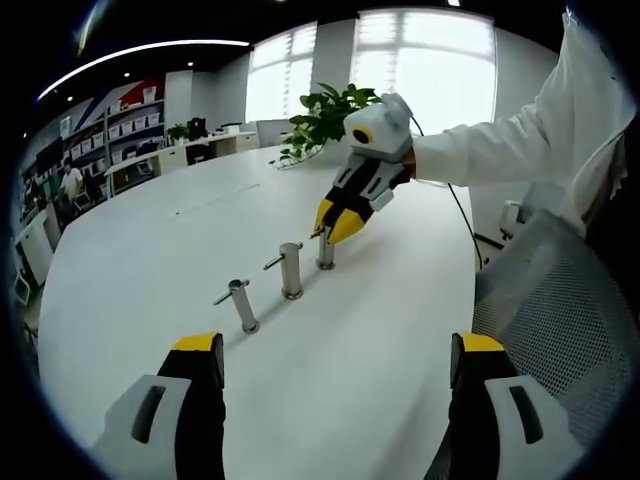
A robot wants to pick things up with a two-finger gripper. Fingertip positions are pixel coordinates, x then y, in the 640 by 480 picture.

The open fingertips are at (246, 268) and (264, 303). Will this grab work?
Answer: No

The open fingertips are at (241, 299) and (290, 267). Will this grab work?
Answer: No

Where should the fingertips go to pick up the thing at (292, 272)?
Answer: [[274, 256], [309, 286]]

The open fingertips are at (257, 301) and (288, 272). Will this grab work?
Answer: No

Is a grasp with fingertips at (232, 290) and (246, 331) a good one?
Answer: Yes

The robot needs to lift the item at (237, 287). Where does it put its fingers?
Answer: [[219, 326], [254, 293]]

